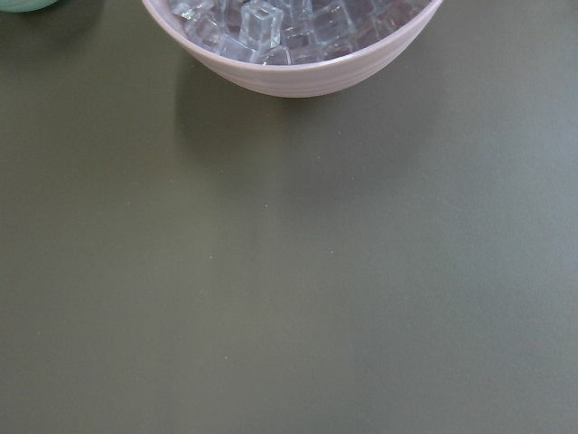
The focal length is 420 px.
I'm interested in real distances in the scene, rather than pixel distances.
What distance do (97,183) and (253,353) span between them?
174 millimetres

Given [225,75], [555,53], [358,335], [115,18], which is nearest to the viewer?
[225,75]

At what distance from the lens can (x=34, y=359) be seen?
0.981 feet

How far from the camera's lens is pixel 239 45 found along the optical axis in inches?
10.34

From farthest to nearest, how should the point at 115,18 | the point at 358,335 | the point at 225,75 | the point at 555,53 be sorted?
the point at 115,18
the point at 555,53
the point at 358,335
the point at 225,75

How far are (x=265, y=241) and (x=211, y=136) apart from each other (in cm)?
9.1

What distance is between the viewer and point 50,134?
1.096ft

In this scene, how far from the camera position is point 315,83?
235mm

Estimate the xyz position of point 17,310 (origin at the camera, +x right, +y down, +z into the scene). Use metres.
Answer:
(-0.202, 0.070, 0.308)

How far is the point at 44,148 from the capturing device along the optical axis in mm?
332

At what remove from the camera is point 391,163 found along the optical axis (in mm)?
297

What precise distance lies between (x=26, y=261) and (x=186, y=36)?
8.10 inches

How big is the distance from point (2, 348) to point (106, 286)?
89 mm

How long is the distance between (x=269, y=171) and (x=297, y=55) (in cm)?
8.3

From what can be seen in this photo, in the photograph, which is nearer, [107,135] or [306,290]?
[306,290]

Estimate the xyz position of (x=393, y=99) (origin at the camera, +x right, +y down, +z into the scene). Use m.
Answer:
(0.076, -0.085, 0.306)

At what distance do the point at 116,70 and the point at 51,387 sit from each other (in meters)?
0.245

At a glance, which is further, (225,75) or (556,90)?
(556,90)

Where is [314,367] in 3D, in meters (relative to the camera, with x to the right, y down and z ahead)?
(0.016, 0.100, 0.276)

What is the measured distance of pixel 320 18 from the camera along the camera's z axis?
26.2 centimetres

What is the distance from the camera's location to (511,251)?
0.276 m

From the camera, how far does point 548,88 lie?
0.295 meters

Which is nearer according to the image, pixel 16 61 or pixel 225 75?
pixel 225 75
